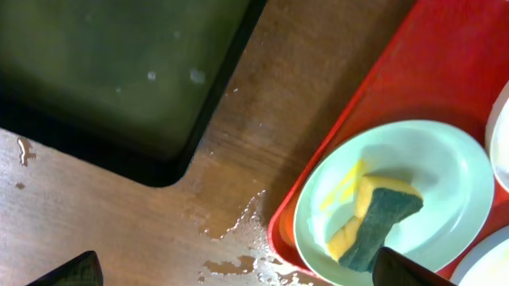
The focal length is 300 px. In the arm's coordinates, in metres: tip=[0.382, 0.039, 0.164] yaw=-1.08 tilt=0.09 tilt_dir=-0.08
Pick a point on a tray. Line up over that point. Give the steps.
Tray: pixel (455, 52)
Spot straight below the gripper: (229, 127)
Gap right in the image ≈ 0.182 m
Gap up in the image ≈ 0.063 m
Image right, in the arm's axes = (cos(yaw), sin(yaw)) = (cos(-1.08), sin(-1.08)) = (0.471, -0.882)
Image up, in the arm's axes = (-sin(yaw), cos(yaw)) = (0.882, 0.471)
Move = gap right · image right + gap up · image up = 0.182 · (0.471, -0.882) + 0.063 · (0.882, 0.471) = (0.141, -0.131) m
Target = tip + move = (0.382, 0.039) + (0.141, -0.131) = (0.523, -0.092) m
Length of the move = √(0.141² + (-0.131)²) = 0.192 m
Already lined up (within 0.02 m)? 0.192 ≥ 0.02, so no
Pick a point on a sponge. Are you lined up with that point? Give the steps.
Sponge: pixel (388, 200)
Spot straight below the gripper: (229, 127)
Gap right in the image ≈ 0.140 m
Gap up in the image ≈ -0.059 m
Image right, in the arm's axes = (cos(yaw), sin(yaw)) = (cos(-1.08), sin(-1.08)) = (0.471, -0.882)
Image up, in the arm's axes = (-sin(yaw), cos(yaw)) = (0.882, 0.471)
Move = gap right · image right + gap up · image up = 0.140 · (0.471, -0.882) + (-0.059) · (0.882, 0.471) = (0.014, -0.151) m
Target = tip + move = (0.382, 0.039) + (0.014, -0.151) = (0.396, -0.112) m
Length of the move = √(0.014² + (-0.151)²) = 0.152 m
Lined up (within 0.02 m)? 0.152 ≥ 0.02, so no
